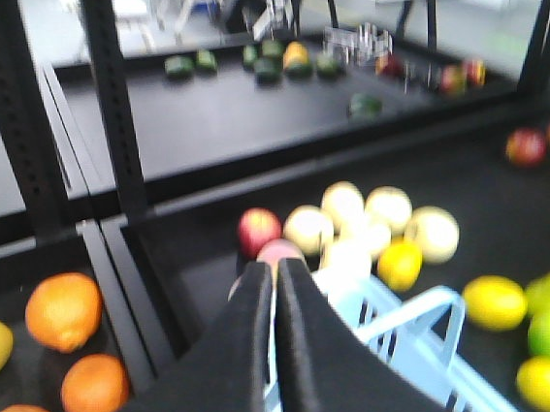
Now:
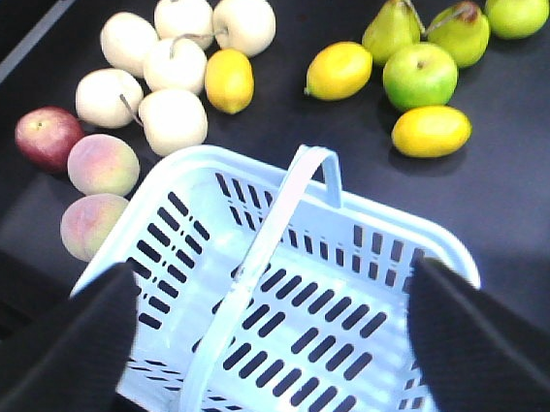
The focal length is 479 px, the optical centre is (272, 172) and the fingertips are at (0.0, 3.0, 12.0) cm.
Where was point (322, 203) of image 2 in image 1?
[433, 356]
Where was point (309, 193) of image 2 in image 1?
[426, 342]
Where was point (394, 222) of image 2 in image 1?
[489, 404]
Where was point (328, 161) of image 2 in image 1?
[455, 312]
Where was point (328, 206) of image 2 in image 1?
[437, 362]
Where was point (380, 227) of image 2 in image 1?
[474, 402]
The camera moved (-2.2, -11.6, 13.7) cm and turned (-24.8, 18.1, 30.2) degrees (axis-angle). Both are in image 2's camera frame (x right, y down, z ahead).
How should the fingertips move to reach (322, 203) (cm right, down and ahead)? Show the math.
Same point in image 1: (433, 356)
Lens distortion: small
Without the rotation = (433, 356) rotated by (24.8, -18.1, -30.2) degrees = (289, 86)
Disparity in y = 86 - 203 = -117 px
Pixels from centre = 86 - 172 = -86 px
Depth = (focal length * move down - pixels from centre * move ahead) / disparity = (479 * (-11.6) - (-86) * 13.7) / (-117) = (-5556.4 - (-1178.2)) / (-117) = -4378.2 / (-117) = 37.4 cm
Right of the camera = (x - centre x) * depth / focal length = (322 - 272) * 37.4 / 479 = 3.9 cm
Down from the camera = (y - centre y) * depth / focal length = (203 - 172) * 37.4 / 479 = 2.4 cm
From the fingertips = (right, down, depth) - fingertips = (3.9, 2.4, 37.4) - (0.0, 3.0, 12.0) = (3.9, -0.6, 25.4) cm
Between the fingers? no
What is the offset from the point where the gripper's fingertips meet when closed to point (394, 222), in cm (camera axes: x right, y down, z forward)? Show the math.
Same point in image 1: (489, 404)
Lens distortion: small
Without the rotation = (489, 404) rotated by (24.8, -18.1, -30.2) degrees = (344, 97)
Disparity in y = 97 - 222 = -125 px
Pixels from centre = 97 - 172 = -75 px
Depth = (focal length * move down - pixels from centre * move ahead) / disparity = (479 * (-11.6) - (-75) * 13.7) / (-125) = (-5556.4 - (-1027.5)) / (-125) = -4528.9 / (-125) = 36.2 cm
Right of the camera = (x - centre x) * depth / focal length = (394 - 272) * 36.2 / 479 = 9.2 cm
Down from the camera = (y - centre y) * depth / focal length = (222 - 172) * 36.2 / 479 = 3.8 cm
From the fingertips = (right, down, depth) - fingertips = (9.2, 3.8, 36.2) - (0.0, 3.0, 12.0) = (9.2, 0.8, 24.2) cm
Between the fingers? no
